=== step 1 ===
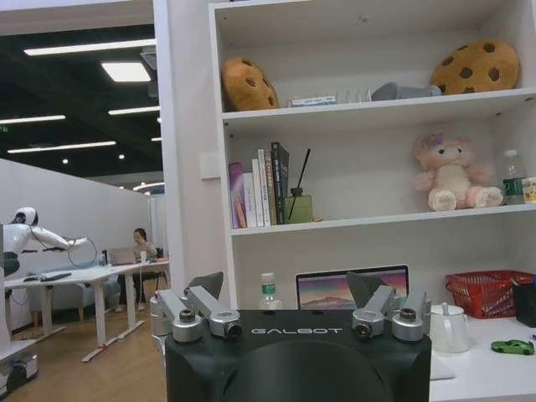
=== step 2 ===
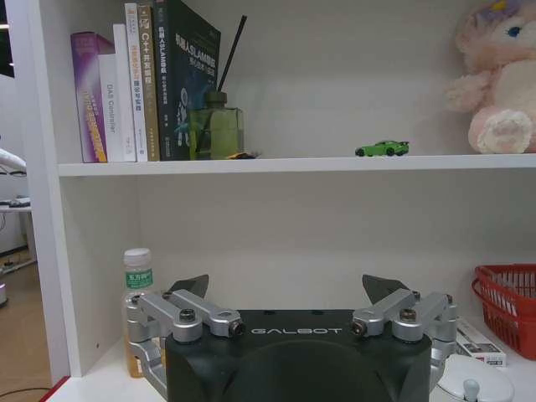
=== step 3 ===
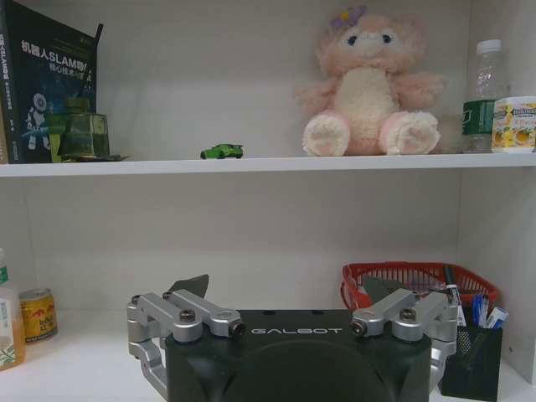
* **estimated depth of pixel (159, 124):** 70 cm.
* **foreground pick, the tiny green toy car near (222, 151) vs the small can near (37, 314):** The tiny green toy car.
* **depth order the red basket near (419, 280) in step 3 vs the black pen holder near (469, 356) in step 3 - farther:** The red basket.
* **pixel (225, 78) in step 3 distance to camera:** 68 cm.
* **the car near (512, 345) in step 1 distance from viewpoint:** 76 cm.
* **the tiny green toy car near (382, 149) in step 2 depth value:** 50 cm.
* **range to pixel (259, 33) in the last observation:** 66 cm.
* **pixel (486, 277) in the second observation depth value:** 62 cm.
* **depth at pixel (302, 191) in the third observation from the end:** 108 cm.
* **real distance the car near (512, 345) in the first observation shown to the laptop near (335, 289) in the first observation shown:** 42 cm.
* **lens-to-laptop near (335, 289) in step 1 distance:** 86 cm.
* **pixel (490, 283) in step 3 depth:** 57 cm.
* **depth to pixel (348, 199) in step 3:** 70 cm.
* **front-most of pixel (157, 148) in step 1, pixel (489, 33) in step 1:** Pixel (489, 33) in step 1.
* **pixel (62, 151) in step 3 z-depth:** 60 cm.
